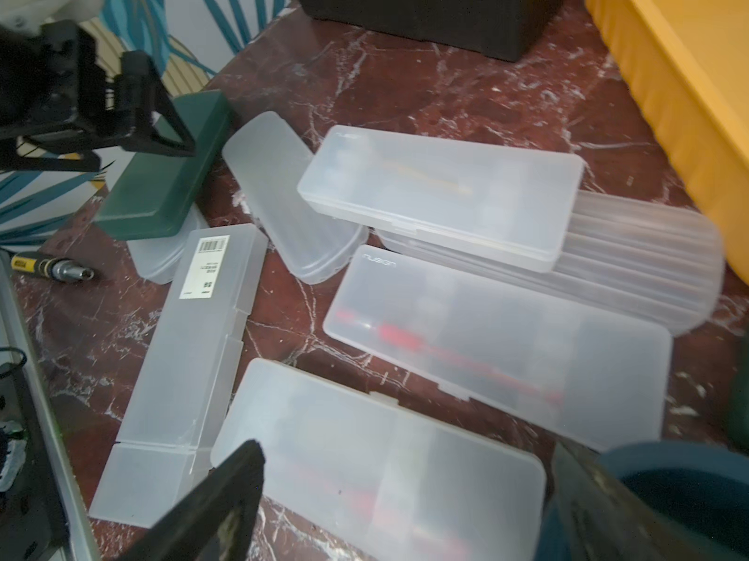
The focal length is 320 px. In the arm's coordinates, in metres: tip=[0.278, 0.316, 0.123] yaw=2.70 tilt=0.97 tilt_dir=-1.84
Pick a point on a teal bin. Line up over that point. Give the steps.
Teal bin: pixel (717, 468)
Going straight down, the gripper lands at: (446, 455)
Gap right in the picture: about 0.098 m
Gap up in the picture: about -0.002 m
Picture right, in the arm's axes = (cos(yaw), sin(yaw)) = (cos(2.70), sin(2.70)) = (-0.904, 0.427)
Picture up, in the arm's axes = (-sin(yaw), cos(yaw)) = (-0.427, -0.904)
Move = gap right * picture right + gap up * picture up = 0.098 * (-0.904, 0.427) + (-0.002) * (-0.427, -0.904) = (-0.088, 0.044) m
Target = tip + move = (0.278, 0.316) + (-0.088, 0.044) = (0.190, 0.360) m
Length of the move = sqrt((-0.088)^2 + 0.044^2) = 0.098 m
Lined up before the move (within 0.02 m)? 0.098 >= 0.02, so no
